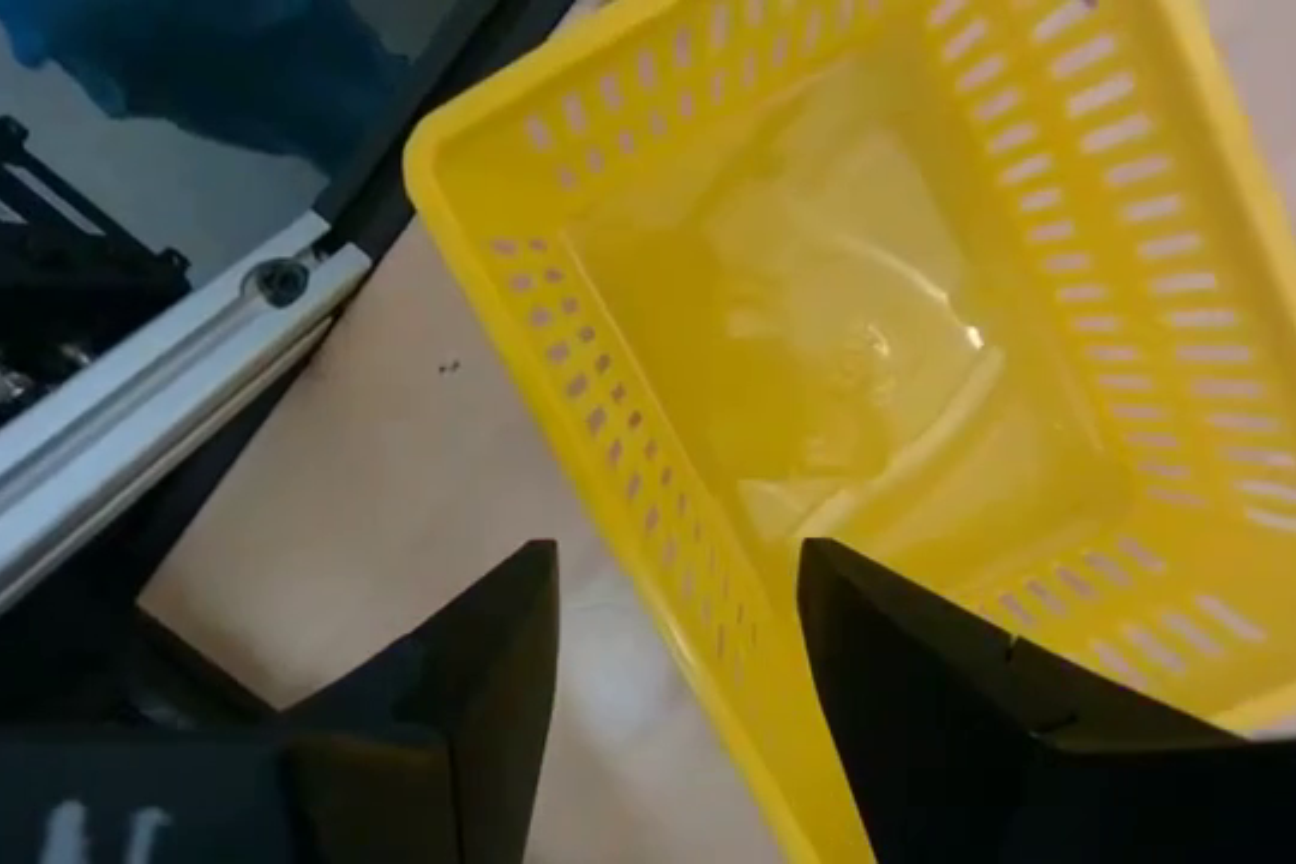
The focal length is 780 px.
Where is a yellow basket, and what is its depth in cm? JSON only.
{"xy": [865, 238], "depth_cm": 17.5}
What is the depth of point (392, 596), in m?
0.195
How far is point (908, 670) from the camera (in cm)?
7.5
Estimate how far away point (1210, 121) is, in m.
0.113
